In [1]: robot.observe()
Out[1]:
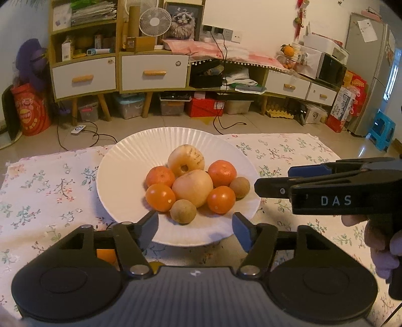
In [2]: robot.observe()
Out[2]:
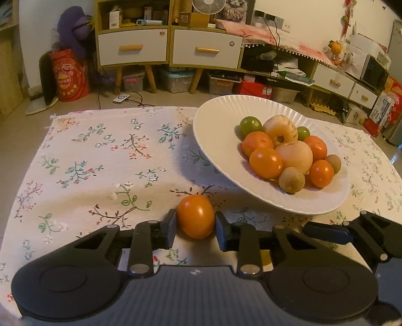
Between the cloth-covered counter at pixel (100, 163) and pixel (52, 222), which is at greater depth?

the cloth-covered counter at pixel (100, 163)

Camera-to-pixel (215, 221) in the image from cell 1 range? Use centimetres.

20.1 centimetres

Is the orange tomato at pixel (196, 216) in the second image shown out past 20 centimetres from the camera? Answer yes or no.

no

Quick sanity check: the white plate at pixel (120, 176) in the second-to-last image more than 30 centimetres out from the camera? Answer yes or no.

no

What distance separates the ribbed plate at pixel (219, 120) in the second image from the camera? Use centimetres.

23.0 centimetres

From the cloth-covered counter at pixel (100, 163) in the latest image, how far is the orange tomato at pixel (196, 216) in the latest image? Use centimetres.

12.7 centimetres

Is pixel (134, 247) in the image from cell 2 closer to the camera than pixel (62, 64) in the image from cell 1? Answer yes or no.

yes

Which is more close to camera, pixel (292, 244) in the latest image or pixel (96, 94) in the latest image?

pixel (292, 244) in the latest image

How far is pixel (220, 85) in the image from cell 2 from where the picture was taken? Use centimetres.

101.3 centimetres

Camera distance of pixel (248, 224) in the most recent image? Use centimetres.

10.4 centimetres

